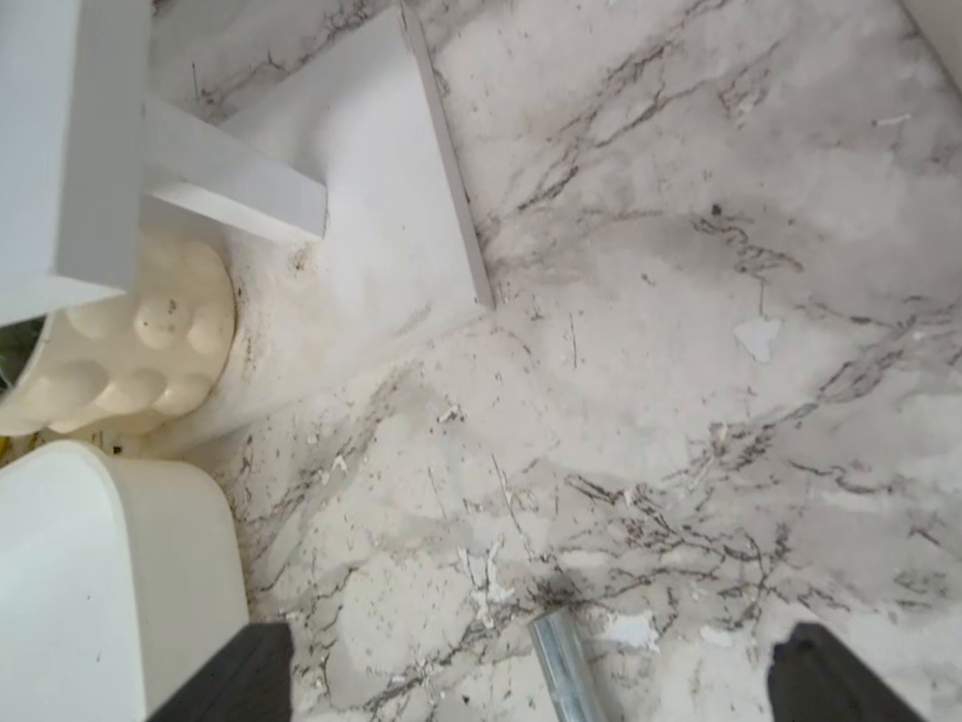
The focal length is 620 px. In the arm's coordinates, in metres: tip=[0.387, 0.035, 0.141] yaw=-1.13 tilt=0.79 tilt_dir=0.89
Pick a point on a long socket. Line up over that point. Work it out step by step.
Long socket: pixel (574, 692)
Where the gripper would land: (673, 559)
Error right in the image ~ -0.035 m
Error up in the image ~ -0.042 m
Image right, in the arm's axes = (cos(yaw), sin(yaw)) = (cos(-1.13), sin(-1.13)) = (0.427, -0.904)
Image up, in the arm's axes = (-sin(yaw), cos(yaw)) = (0.904, 0.427)
Move = error right * image right + error up * image up = -0.035 * (0.427, -0.904) + (-0.042) * (0.904, 0.427) = (-0.053, 0.014) m
Goal = tip + move = (0.387, 0.035) + (-0.053, 0.014) = (0.334, 0.049) m
Length of the move = sqrt((-0.053)**2 + 0.014**2) = 0.055 m
Lined up to begin with (within 0.02 m)? 0.055 >= 0.02, so no
